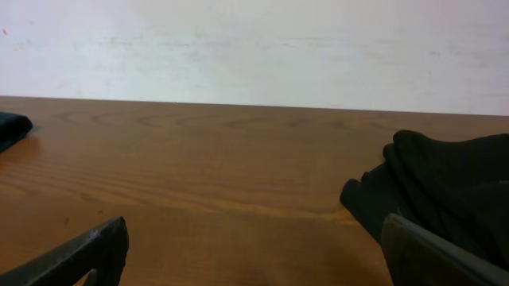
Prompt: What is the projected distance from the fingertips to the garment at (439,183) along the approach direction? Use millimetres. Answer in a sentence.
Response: The garment at (439,183) lies ahead of the gripper tips, along the gripper axis, by 166 mm.

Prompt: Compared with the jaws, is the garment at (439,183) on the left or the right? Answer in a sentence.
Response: The garment at (439,183) lies to the gripper's right.

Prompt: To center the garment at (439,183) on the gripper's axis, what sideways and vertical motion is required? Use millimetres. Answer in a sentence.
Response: To center the garment at (439,183) on the tool axis, the gripper moves 204 mm to the right and 86 mm down.

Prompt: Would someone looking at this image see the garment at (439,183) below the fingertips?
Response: No.

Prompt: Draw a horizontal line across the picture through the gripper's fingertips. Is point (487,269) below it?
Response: Yes.

